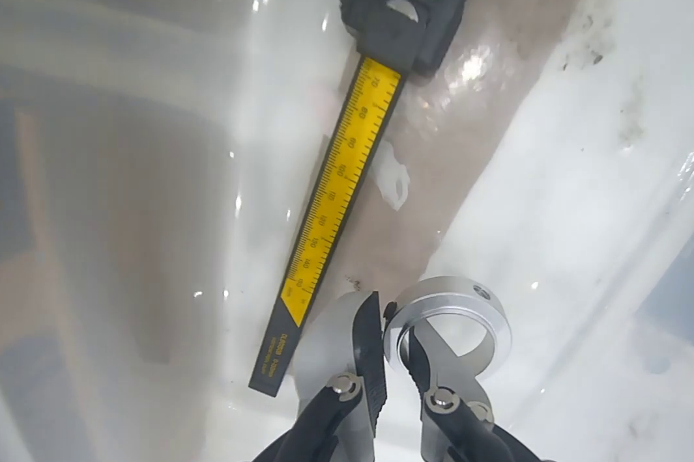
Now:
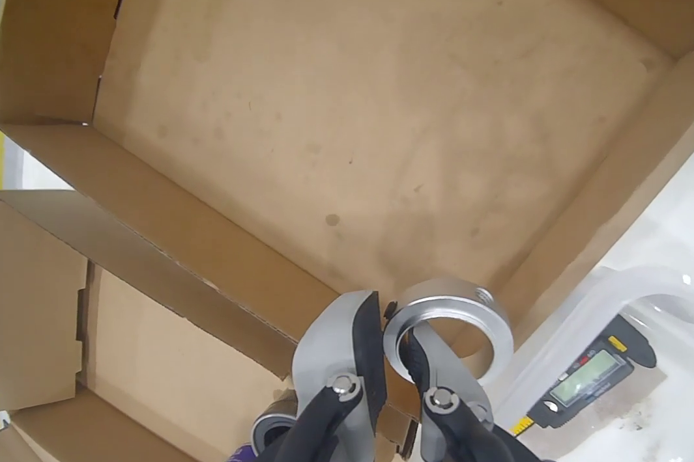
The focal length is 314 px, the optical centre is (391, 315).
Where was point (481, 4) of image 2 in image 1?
out of view
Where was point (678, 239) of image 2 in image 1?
out of view
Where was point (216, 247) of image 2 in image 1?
out of view
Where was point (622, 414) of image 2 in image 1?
[566, 45]
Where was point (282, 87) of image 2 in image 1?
out of view
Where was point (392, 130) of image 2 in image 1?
out of view
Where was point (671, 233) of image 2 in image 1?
out of view
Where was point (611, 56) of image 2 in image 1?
out of view
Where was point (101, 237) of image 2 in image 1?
out of view
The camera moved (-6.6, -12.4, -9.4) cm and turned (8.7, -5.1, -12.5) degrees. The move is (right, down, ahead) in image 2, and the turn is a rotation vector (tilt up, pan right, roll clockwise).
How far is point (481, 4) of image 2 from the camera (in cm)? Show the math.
Same point in image 1: out of view, so can't triangulate
Depth by eye ≈ 14.5 cm
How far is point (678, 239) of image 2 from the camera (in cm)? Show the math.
Same point in image 1: out of view, so can't triangulate
Depth by eye ≈ 16.0 cm
